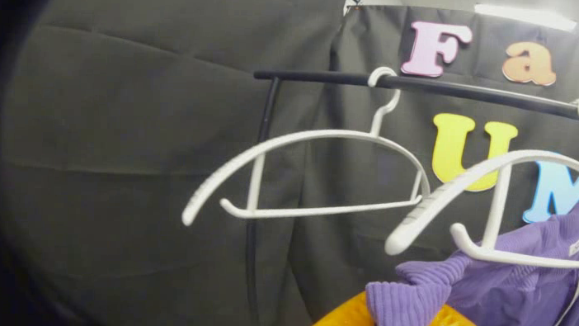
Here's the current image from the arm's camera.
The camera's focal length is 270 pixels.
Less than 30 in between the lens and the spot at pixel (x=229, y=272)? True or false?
False
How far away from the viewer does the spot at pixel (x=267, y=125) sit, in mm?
I'd estimate 464 mm.
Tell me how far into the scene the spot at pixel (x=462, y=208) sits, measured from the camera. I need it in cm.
80.0 cm, roughly.
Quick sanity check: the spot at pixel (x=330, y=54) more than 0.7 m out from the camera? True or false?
True
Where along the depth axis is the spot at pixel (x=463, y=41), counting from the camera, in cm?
87.3 cm from the camera.
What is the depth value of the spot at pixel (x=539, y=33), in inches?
Around 25.5 in.
